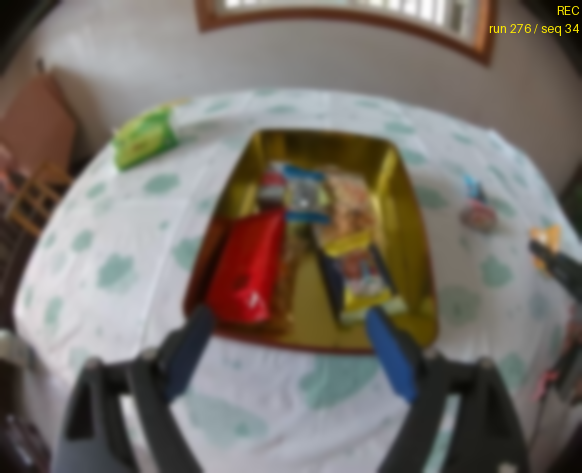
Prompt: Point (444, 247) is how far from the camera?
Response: 20.7 cm.

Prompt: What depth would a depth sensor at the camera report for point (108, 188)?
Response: 29.9 cm.

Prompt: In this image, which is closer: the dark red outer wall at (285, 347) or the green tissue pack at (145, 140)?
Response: The dark red outer wall.

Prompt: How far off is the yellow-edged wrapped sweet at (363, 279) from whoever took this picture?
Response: 16.3 cm.

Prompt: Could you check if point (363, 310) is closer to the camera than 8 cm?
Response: No.

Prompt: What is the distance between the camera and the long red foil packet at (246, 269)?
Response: 16.6 cm.

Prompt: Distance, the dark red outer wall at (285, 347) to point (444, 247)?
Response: 20.2 cm.

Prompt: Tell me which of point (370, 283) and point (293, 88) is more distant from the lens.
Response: Point (293, 88).

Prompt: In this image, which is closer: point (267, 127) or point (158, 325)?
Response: Point (158, 325).

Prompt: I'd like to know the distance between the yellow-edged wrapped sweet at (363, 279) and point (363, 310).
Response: 2.5 cm.

